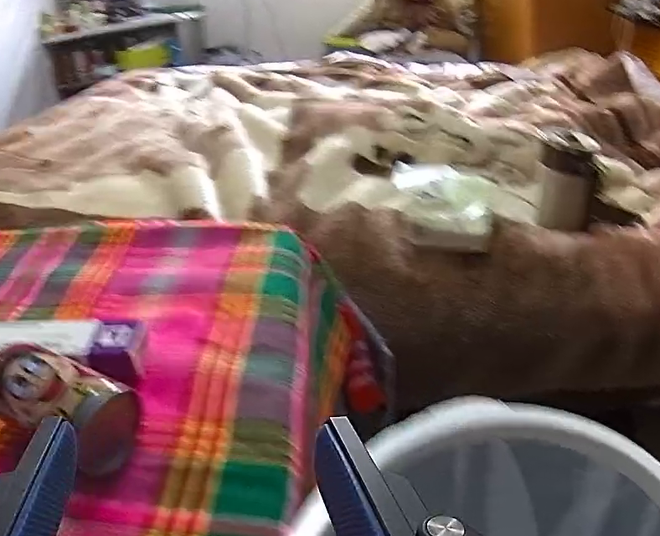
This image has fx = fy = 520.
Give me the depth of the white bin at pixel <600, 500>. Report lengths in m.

0.256 meters

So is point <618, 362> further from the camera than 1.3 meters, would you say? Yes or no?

No

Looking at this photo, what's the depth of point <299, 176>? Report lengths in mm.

721 millimeters

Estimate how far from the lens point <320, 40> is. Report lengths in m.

2.491 meters

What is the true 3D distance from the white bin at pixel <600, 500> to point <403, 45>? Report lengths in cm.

227.2 centimeters

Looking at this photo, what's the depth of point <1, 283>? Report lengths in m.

0.394 meters

